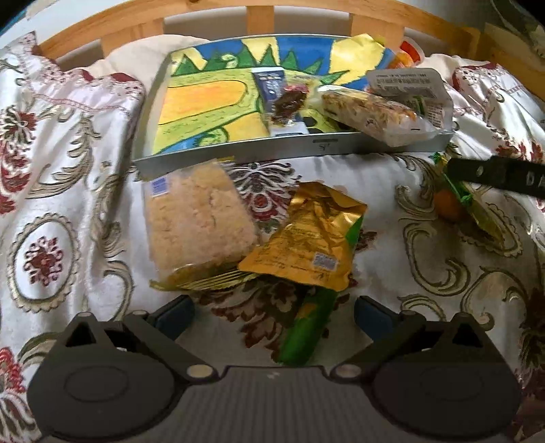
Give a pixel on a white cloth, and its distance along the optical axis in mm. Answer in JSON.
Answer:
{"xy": [85, 163], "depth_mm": 189}

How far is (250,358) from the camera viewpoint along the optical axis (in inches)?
5.37

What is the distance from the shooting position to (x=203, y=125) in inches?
10.44

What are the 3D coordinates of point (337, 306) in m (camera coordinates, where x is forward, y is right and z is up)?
(0.157, 0.041, -0.045)

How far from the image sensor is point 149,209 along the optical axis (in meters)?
0.17

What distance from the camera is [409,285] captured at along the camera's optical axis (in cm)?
15.8

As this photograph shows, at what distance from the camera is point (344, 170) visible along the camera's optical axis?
228 millimetres

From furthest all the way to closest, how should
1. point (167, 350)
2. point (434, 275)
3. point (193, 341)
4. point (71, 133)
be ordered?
point (71, 133)
point (434, 275)
point (193, 341)
point (167, 350)

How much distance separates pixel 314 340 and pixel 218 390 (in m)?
0.09

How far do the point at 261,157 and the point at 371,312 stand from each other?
17.2 centimetres

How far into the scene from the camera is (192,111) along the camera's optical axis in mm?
277

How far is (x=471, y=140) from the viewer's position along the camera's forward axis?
0.25 metres

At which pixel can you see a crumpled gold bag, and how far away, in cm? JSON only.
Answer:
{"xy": [306, 242], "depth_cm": 15.5}

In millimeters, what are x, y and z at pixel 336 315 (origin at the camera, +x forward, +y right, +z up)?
(153, 40, -50)

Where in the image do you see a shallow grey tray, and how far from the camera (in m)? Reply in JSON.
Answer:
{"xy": [340, 145], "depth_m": 0.229}

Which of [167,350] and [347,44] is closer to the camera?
[167,350]

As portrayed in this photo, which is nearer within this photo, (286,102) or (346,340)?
(346,340)

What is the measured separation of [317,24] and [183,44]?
0.24m

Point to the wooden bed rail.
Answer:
(258, 17)

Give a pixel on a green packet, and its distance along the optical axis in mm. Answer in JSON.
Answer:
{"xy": [306, 335], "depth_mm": 134}

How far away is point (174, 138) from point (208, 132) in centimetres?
4.0

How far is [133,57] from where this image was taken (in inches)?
10.61
